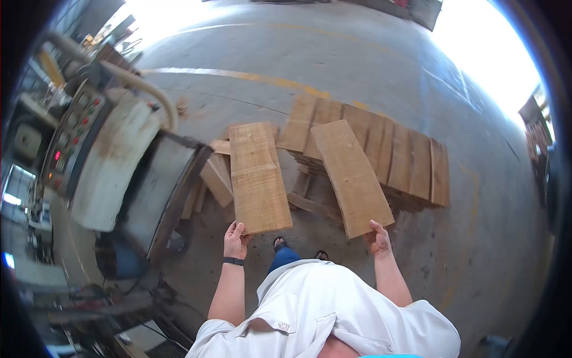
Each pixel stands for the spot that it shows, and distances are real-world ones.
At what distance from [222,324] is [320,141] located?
72.8 centimetres

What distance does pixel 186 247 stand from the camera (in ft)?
4.939

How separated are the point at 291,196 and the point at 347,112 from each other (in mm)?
775

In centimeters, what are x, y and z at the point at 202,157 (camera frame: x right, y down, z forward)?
(-37.4, -15.2, 82.0)

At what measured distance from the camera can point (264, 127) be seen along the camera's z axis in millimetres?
818

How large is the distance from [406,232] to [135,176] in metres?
2.181

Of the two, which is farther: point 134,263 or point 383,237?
point 134,263

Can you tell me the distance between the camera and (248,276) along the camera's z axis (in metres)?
1.478

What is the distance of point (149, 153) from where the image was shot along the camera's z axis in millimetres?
851

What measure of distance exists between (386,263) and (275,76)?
7.349 feet

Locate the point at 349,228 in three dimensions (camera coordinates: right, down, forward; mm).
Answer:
(237, 137, 587)

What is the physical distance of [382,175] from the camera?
1.043 m

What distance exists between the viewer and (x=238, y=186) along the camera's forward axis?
654 millimetres

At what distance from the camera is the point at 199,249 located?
1.468 meters

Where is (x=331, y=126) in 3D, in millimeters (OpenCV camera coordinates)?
(235, -285, 787)

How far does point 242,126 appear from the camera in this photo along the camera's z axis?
832 millimetres

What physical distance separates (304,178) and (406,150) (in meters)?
0.850

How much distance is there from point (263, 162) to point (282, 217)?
9.46 inches

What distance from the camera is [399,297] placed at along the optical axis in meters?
0.395
